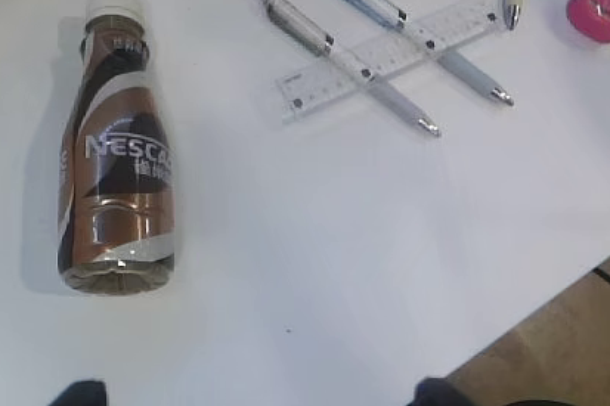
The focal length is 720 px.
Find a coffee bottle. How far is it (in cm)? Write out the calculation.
Position in the image: (117, 198)
Edge pixels: (62, 142), (166, 142)
Size in pixels = 166 - 62 = 104 px
Real size ≈ 5.2 cm
Distance = focal length * real size / size in pixels = 720 * 5.2 / 104 = 36.0 cm
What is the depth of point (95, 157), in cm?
35.6
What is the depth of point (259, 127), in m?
0.437
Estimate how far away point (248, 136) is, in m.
0.434
